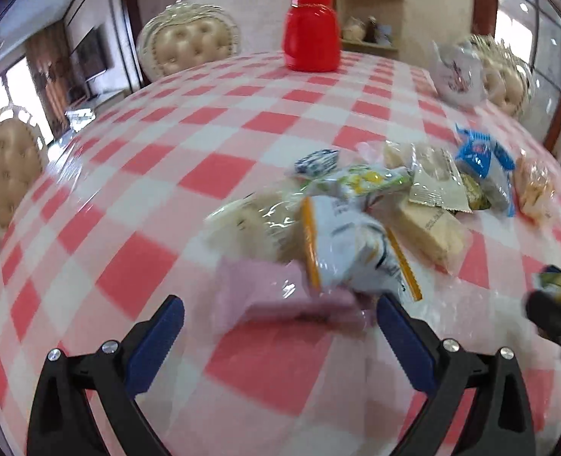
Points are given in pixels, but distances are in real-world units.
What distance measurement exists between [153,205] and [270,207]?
115 mm

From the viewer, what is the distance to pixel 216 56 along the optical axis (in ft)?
3.033

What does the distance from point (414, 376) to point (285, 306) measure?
0.065 meters

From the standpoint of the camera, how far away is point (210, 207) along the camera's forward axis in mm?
179

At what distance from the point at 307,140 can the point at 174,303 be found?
7.99 inches

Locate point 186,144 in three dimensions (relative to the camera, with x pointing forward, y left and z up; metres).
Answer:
(0.248, 0.110, 0.098)

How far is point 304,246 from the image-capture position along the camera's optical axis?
0.405 ft

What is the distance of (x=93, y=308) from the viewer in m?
0.122

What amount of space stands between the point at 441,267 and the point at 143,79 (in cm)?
274.8

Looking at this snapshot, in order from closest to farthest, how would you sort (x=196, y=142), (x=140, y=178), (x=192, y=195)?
(x=192, y=195), (x=140, y=178), (x=196, y=142)

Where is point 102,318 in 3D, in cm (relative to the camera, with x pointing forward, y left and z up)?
(11.9, 12.3, -6.2)

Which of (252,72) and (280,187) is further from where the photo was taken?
(252,72)

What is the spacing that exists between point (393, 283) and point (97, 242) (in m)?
0.224

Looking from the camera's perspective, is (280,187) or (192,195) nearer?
(280,187)

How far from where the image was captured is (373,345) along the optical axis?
109 mm

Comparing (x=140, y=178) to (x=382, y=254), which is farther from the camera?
(x=140, y=178)

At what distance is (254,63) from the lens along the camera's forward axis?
542 mm

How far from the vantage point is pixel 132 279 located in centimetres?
13.8

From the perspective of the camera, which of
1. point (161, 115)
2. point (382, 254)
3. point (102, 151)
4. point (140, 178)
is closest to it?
point (382, 254)

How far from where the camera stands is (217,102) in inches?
13.13

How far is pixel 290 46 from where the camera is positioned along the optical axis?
0.406m

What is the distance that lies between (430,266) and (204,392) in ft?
0.526

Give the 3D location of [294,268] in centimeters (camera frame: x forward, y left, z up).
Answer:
(11.1, -0.7, -1.9)
